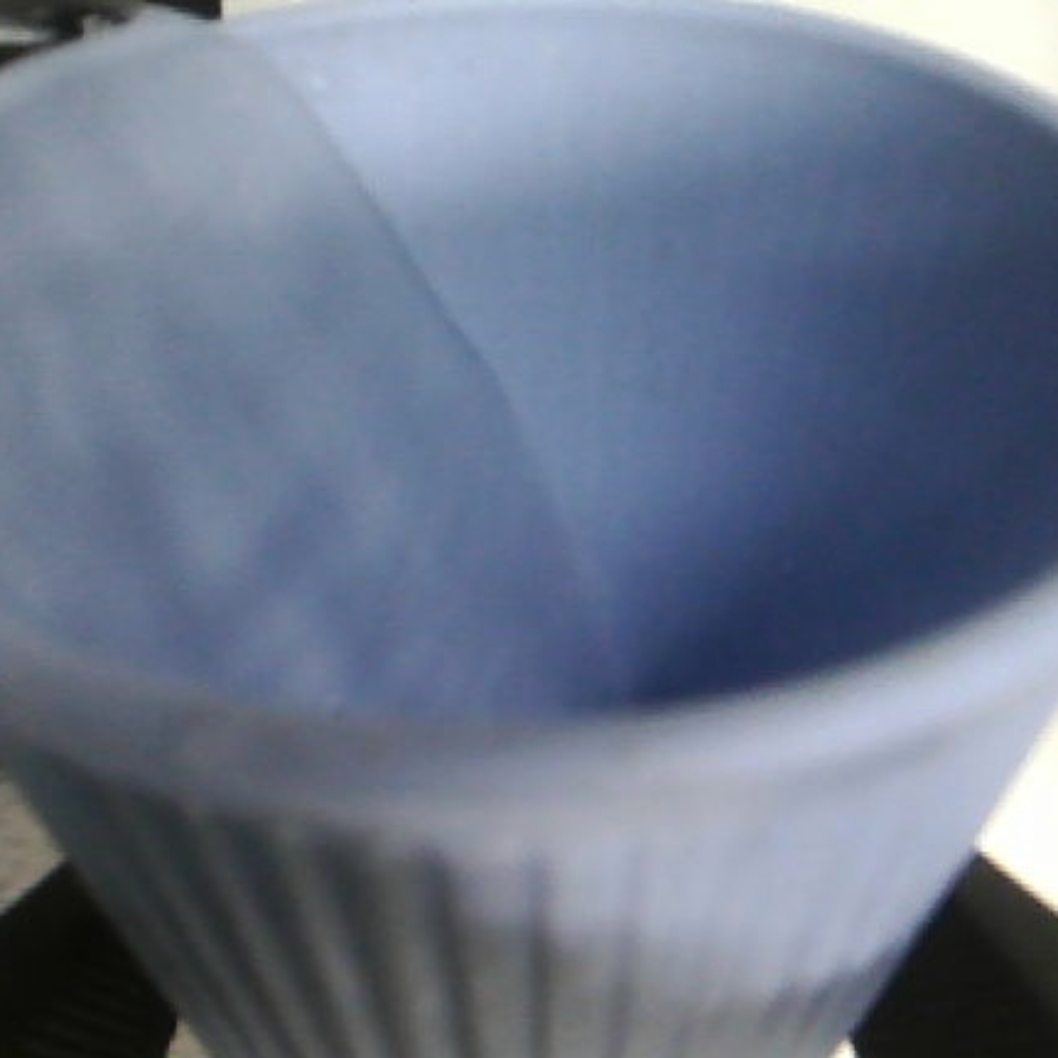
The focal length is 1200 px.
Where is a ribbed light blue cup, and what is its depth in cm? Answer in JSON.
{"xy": [497, 565], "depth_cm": 14.7}
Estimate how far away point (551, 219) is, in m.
0.123
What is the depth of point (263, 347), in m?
0.123
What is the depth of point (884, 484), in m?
0.113
